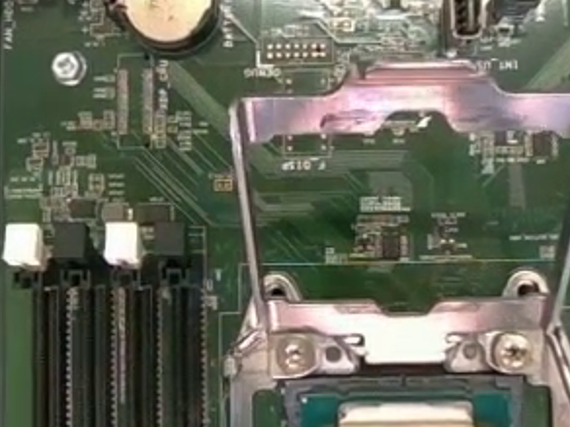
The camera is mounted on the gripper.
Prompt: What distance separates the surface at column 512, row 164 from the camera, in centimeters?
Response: It's about 17.0 cm away.

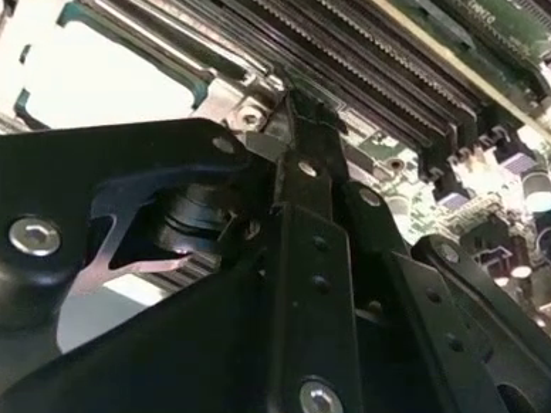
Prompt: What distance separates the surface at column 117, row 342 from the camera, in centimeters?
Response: It's about 6.7 cm away.

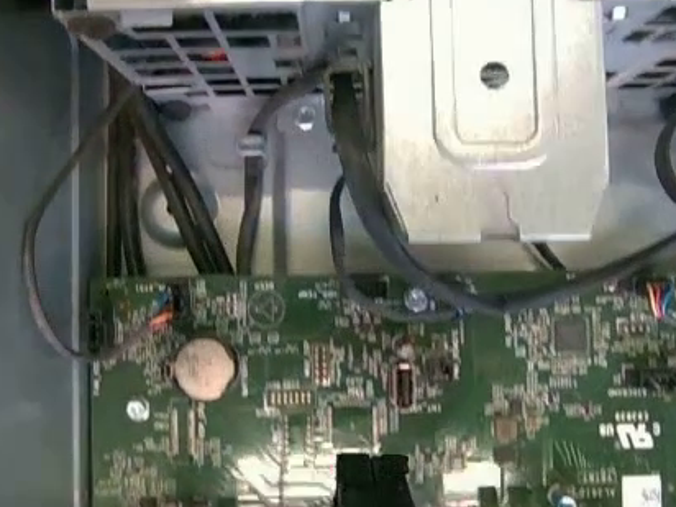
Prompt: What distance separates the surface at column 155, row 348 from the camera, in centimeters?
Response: It's about 22.0 cm away.

